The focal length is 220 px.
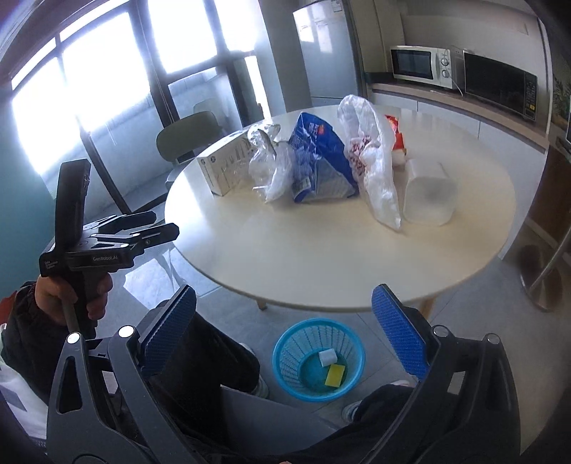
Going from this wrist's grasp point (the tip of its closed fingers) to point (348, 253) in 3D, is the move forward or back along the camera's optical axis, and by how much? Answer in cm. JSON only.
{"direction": "forward", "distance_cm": 8.4}

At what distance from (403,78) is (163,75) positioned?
6.270ft

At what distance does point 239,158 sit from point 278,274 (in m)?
0.239

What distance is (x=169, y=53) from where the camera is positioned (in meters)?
1.304

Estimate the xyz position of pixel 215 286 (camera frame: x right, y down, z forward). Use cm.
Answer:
(-38.0, 33.2, 114.2)

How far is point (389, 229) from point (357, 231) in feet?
0.123

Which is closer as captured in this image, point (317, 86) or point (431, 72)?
point (431, 72)

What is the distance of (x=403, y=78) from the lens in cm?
101.2

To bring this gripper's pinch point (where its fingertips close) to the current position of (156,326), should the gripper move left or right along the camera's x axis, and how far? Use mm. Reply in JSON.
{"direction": "left", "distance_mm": 53}

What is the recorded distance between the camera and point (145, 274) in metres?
1.323

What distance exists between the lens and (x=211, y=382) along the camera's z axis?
356 millimetres

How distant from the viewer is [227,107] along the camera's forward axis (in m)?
2.180

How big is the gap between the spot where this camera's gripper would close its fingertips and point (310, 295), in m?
0.067

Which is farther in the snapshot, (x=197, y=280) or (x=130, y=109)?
(x=130, y=109)

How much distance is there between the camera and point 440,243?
0.191m

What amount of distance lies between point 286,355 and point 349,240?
58.0 cm

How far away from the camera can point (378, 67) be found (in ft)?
3.610

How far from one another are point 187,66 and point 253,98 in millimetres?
768

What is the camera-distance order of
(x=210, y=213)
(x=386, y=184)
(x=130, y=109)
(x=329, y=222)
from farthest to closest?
1. (x=130, y=109)
2. (x=210, y=213)
3. (x=329, y=222)
4. (x=386, y=184)

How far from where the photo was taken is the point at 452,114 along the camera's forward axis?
74.9cm

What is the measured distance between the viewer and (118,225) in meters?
0.232

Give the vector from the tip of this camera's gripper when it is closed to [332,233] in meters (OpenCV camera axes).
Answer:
(0.053, -0.028, 0.111)

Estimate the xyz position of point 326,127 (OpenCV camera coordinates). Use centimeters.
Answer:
(6.4, -15.2, 31.2)

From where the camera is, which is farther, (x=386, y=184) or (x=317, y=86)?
(x=317, y=86)

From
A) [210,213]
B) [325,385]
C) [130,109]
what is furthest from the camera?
[130,109]

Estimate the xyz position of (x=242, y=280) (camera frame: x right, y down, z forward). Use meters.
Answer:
(-0.042, 0.055, 0.215)

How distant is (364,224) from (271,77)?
1.903 m
